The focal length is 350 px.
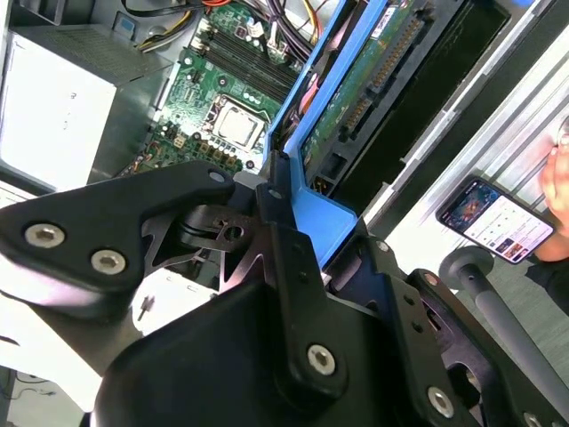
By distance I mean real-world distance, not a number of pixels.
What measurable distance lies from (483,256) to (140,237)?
56.1 cm

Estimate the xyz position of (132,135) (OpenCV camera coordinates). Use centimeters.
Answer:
(-16.8, -8.4, 39.0)

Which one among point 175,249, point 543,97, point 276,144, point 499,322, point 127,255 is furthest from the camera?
point 499,322

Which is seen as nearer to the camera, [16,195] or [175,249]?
[175,249]

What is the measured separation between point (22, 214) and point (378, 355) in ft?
0.264

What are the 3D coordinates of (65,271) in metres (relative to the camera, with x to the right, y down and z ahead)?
(-0.038, 0.011, 0.061)

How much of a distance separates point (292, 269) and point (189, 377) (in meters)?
0.034

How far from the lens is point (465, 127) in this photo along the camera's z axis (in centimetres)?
26.6

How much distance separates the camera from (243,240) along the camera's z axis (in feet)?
0.375

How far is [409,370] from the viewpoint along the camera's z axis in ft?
0.238

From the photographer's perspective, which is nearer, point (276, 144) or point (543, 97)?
point (276, 144)

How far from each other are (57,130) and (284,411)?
0.317m

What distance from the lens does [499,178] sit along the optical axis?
47.2 centimetres

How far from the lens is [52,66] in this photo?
0.267 m

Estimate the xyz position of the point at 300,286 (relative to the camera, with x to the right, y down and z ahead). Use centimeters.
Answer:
(0.4, 1.7, 7.9)

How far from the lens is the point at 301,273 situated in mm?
84

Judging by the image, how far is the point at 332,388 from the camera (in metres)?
0.061

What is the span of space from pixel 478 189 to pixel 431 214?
6.9 cm

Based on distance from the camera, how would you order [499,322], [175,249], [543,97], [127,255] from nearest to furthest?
[127,255]
[175,249]
[543,97]
[499,322]

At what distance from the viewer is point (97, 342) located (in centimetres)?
6.4

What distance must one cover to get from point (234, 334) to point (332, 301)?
31 mm

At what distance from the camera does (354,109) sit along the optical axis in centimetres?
12.8

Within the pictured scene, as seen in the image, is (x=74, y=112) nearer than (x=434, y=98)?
No
